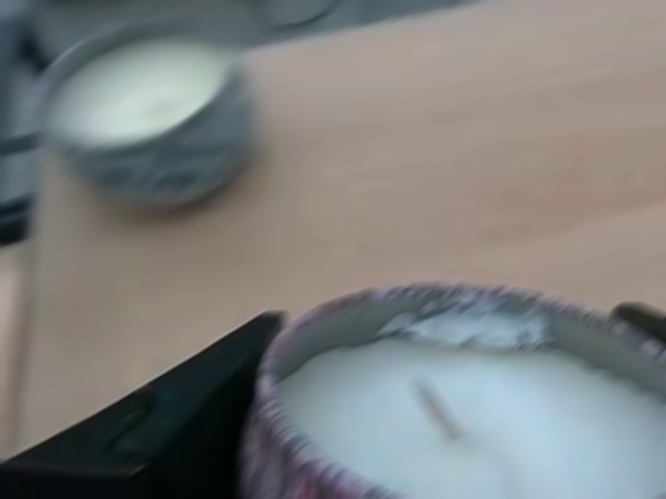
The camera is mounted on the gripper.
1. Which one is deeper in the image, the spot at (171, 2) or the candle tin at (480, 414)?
The spot at (171, 2).
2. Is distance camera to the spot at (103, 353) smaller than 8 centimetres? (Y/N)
N.
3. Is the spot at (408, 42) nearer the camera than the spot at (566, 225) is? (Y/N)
N.
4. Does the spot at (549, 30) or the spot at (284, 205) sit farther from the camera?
The spot at (549, 30).
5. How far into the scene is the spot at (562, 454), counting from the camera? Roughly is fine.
Around 8 centimetres.
